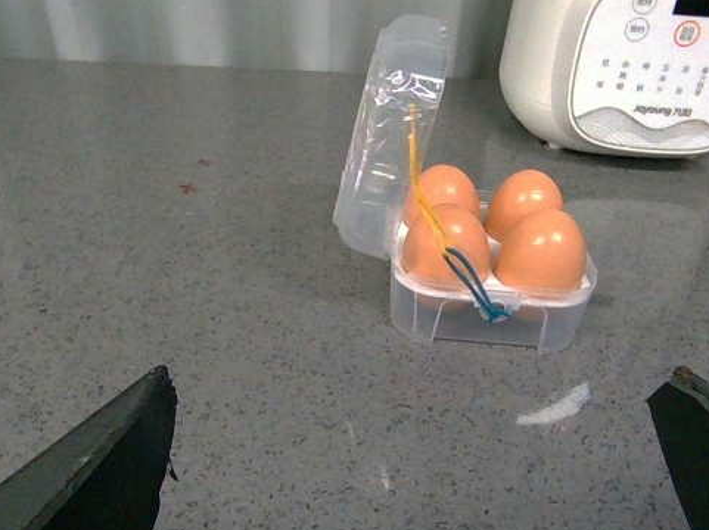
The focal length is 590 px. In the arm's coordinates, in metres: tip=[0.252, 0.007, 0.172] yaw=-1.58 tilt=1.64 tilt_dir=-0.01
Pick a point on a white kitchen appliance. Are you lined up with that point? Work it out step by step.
White kitchen appliance: pixel (649, 27)
Where the gripper would land, going straight down: below the image
Gap right in the image ≈ 0.197 m
Gap up in the image ≈ 0.369 m
Image right, in the arm's axes = (cos(yaw), sin(yaw)) = (cos(-1.58), sin(-1.58)) = (-0.009, -1.000)
Image up, in the arm's axes = (-sin(yaw), cos(yaw)) = (1.000, -0.009)
Move = gap right · image right + gap up · image up = 0.197 · (-0.009, -1.000) + 0.369 · (1.000, -0.009) = (0.367, -0.200) m
New position = tip + move = (0.252, 0.007) + (0.367, -0.200) = (0.619, -0.193) m
Length of the move = √(0.367² + (-0.200)²) = 0.418 m
Lined up (within 0.02 m)? 0.418 ≥ 0.02, so no
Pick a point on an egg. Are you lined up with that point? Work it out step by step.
Egg: pixel (528, 193)
Where the gripper would land, going straight down: below the image
Gap right in the image ≈ 0.079 m
Gap up in the image ≈ 0.208 m
Image right, in the arm's axes = (cos(yaw), sin(yaw)) = (cos(-1.58), sin(-1.58)) = (-0.009, -1.000)
Image up, in the arm's axes = (-sin(yaw), cos(yaw)) = (1.000, -0.009)
Move = gap right · image right + gap up · image up = 0.079 · (-0.009, -1.000) + 0.208 · (1.000, -0.009) = (0.207, -0.081) m
New position = tip + move = (0.252, 0.007) + (0.207, -0.081) = (0.459, -0.074) m
Length of the move = √(0.207² + (-0.081)²) = 0.222 m
Lined up (within 0.02 m)? 0.222 ≥ 0.02, so no
